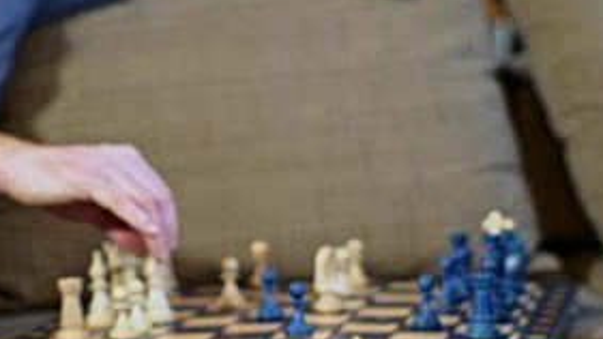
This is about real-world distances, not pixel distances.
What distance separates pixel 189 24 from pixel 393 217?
0.40 metres

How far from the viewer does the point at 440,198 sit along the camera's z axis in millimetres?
2468

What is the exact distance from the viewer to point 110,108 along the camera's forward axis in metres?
2.48

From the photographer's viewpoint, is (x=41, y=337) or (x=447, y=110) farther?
(x=447, y=110)

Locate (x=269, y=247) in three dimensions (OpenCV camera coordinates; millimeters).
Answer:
(-42, 103, 2450)

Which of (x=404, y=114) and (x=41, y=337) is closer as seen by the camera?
(x=41, y=337)

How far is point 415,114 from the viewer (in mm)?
2518

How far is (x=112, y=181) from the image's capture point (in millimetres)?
1924

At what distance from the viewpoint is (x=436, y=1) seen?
2.61 m

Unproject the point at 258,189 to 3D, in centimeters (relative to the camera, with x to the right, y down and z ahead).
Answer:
(-6, 3, 246)

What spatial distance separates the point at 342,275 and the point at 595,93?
49 cm

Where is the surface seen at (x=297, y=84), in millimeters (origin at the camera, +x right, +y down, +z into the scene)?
(-6, -114, 2526)

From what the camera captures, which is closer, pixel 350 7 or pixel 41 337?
pixel 41 337

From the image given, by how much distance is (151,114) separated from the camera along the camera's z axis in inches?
98.0

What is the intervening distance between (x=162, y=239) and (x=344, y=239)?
1.81 ft

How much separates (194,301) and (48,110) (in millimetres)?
354

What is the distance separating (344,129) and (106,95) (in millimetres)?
321

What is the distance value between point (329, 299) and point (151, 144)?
1.32 feet

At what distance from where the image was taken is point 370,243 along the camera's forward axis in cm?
245

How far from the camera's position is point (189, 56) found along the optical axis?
99.9 inches

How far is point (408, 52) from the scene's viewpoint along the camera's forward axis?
2.56 meters
